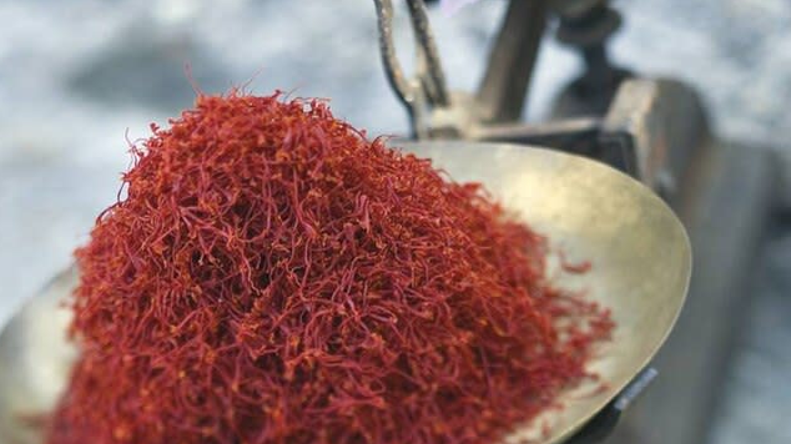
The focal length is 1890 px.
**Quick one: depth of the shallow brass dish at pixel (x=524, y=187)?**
72.2 cm

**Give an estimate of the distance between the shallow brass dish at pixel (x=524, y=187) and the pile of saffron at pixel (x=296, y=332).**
14.7 cm

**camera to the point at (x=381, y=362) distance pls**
63.2 cm

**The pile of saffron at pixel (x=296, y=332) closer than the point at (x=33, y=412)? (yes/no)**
yes

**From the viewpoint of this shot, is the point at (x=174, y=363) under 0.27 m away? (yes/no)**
no

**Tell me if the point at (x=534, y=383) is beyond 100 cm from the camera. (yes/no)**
no

